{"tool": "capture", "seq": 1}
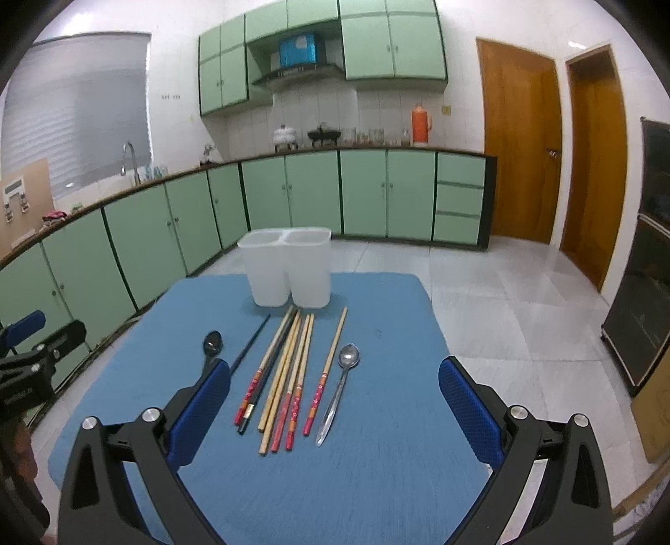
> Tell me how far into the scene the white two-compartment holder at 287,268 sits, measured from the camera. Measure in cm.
39.8 centimeters.
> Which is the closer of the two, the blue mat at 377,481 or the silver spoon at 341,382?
The blue mat.
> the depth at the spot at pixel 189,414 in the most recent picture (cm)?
6.8 centimeters.
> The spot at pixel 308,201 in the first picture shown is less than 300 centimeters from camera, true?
Yep.
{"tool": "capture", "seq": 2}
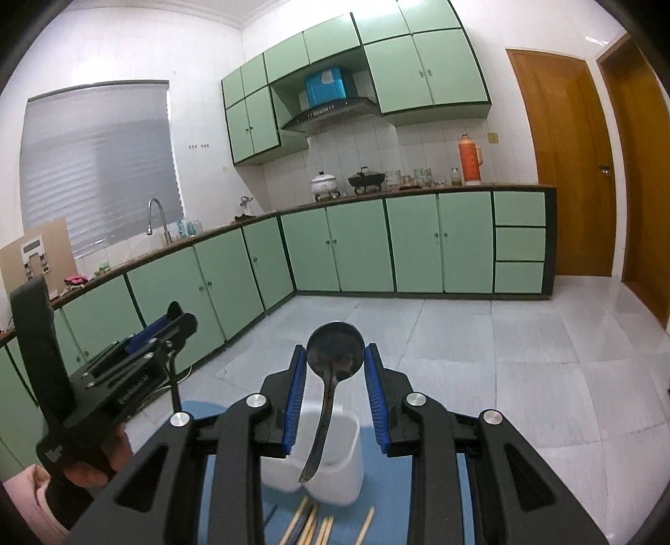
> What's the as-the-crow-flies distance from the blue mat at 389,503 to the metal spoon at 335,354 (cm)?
25.9 centimeters.
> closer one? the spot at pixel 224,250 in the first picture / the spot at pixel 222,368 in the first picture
The spot at pixel 222,368 in the first picture.
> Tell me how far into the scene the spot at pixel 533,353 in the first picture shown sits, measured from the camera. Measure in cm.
88.0 centimeters.
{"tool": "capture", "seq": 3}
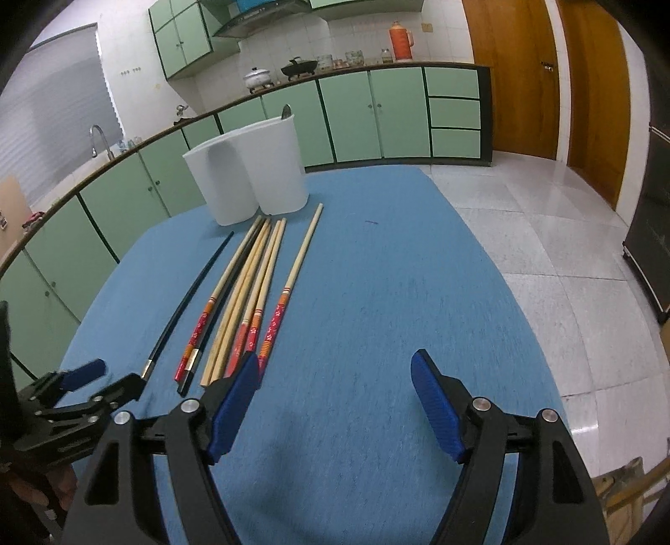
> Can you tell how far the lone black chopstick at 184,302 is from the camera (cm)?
23.1 centimeters.
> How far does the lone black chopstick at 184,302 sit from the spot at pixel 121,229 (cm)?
140.3 centimeters.
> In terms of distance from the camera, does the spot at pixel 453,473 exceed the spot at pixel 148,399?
Nope.
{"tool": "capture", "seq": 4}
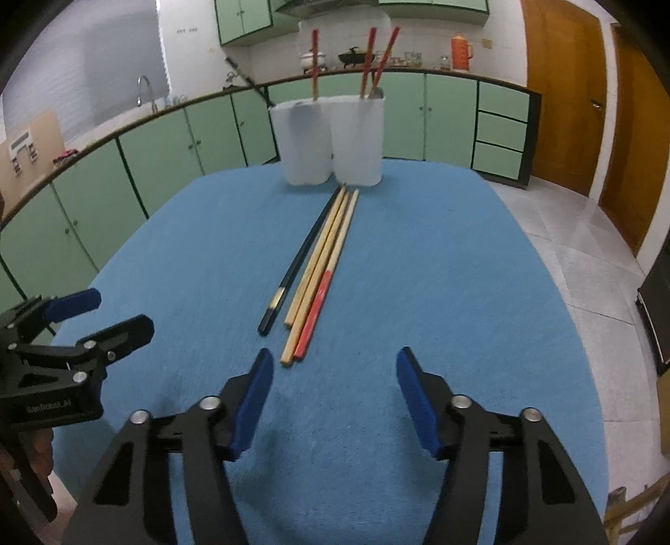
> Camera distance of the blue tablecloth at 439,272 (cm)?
19.6 centimeters.
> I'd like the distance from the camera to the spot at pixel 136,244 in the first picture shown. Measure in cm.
118.9 centimeters.
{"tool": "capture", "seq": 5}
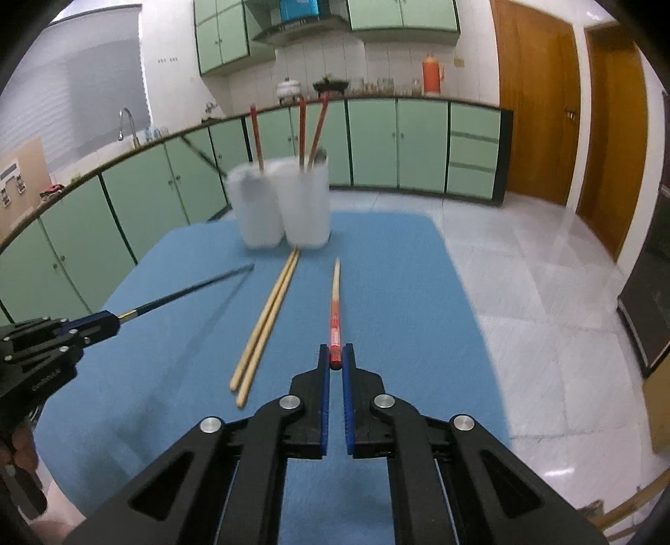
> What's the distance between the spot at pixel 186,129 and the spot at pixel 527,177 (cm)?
287.1 centimeters.
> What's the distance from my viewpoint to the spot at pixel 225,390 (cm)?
20.7 centimeters.
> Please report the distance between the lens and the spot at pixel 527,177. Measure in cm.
175.2 centimeters.
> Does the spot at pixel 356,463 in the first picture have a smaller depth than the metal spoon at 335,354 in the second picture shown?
Nope.
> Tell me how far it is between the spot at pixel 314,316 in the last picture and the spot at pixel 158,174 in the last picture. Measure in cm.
158.4 centimeters.
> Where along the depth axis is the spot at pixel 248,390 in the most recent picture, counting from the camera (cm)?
20.5 centimeters.
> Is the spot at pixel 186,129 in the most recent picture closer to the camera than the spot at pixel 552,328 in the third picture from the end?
Nope.
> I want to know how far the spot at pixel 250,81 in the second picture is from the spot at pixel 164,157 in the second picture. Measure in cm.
107.0 centimeters.
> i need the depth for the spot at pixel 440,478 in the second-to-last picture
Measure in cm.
9.2 centimeters.
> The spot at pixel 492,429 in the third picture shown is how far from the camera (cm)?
5.8 centimeters.
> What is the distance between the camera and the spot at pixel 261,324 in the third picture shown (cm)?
19.3 centimeters.
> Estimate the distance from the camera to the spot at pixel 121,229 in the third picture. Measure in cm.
107.0 centimeters.
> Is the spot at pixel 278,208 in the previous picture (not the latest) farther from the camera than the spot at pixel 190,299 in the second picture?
Nope.
